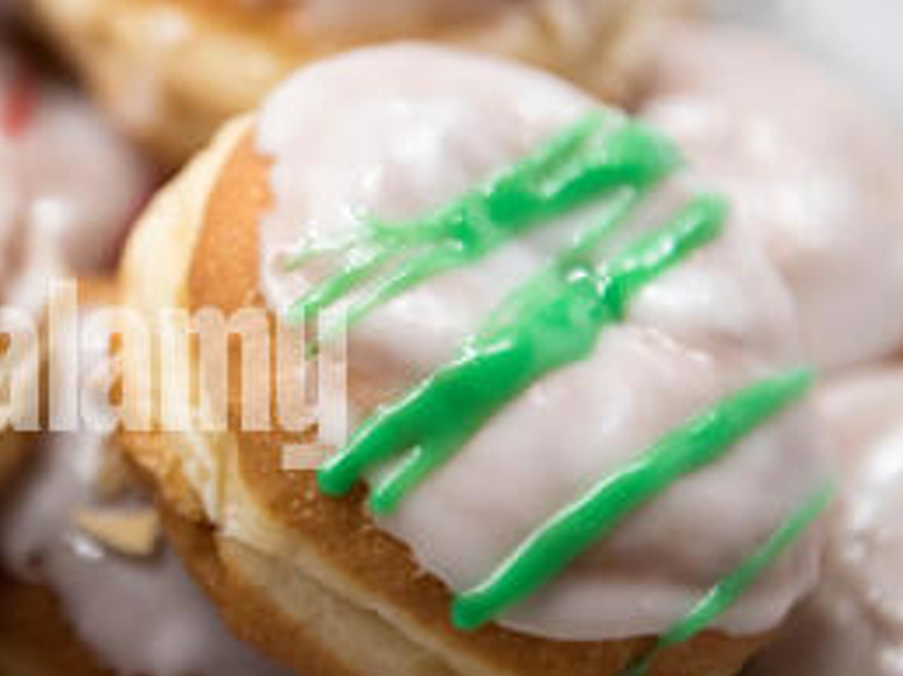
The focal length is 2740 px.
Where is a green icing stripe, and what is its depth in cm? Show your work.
Pixel: (512, 355)
Opposite edges: (334, 495), (719, 201)
Apparent size = √((719 − 334)² + (495 − 201)²) = 484 px
Physical size ≈ 5.3 cm
Depth = focal length × physical size / apparent size = 2740 × 5.3 / 484 = 30.0 cm
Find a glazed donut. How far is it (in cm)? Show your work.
Pixel: (474, 397)
Opposite edges: (215, 145), (747, 656)
Apparent size = √((747 − 215)² + (656 − 145)²) = 738 px
Physical size ≈ 8.2 cm
Depth = focal length × physical size / apparent size = 2740 × 8.2 / 738 = 30.4 cm
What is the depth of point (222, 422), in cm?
30.6
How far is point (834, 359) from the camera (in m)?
0.367
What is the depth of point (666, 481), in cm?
30.0
